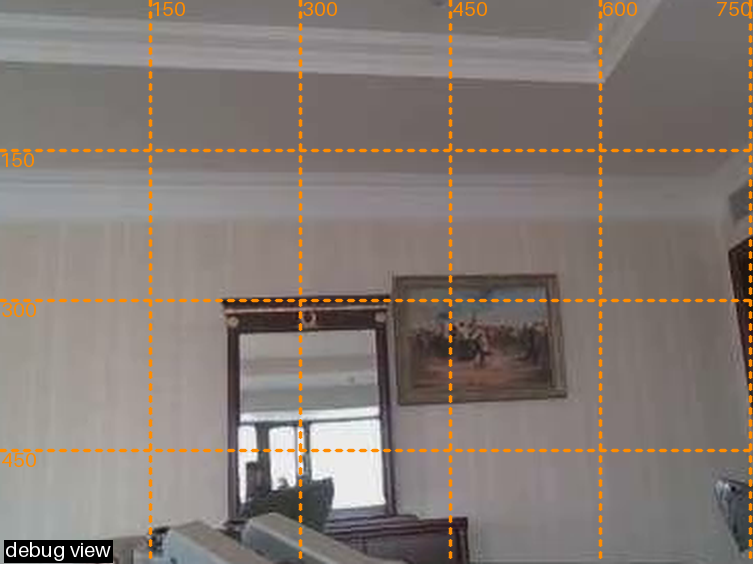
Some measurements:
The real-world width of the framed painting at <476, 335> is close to 0.8 m.
